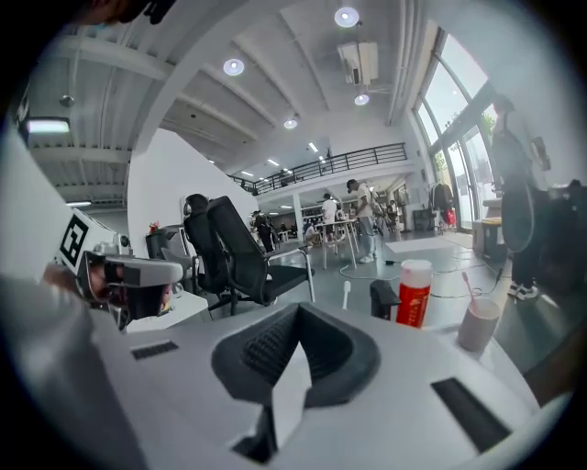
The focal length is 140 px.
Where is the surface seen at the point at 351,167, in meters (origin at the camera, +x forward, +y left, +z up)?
(5.548, -2.301, 2.923)

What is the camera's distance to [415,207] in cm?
436.6

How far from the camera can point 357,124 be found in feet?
16.107

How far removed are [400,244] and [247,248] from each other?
11.381 feet

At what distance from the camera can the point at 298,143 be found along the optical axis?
594.2 centimetres

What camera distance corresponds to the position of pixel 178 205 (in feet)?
7.829

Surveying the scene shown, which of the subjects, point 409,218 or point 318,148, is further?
point 318,148

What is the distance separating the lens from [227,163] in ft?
22.377

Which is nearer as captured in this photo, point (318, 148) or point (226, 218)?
point (226, 218)

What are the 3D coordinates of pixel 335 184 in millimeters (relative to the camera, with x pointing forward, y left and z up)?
(5802, -1575, 2195)

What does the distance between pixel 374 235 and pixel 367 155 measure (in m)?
4.828

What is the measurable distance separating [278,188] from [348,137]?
13.580ft

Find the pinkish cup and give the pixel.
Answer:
[478,322]

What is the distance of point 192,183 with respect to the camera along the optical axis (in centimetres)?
276.5

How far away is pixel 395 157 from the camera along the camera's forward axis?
4.657m

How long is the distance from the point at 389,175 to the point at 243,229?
6400 mm

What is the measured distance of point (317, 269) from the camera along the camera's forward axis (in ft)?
7.720

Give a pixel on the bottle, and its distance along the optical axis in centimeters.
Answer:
(415, 293), 19.0 centimeters

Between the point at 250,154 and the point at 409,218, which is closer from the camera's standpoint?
the point at 409,218
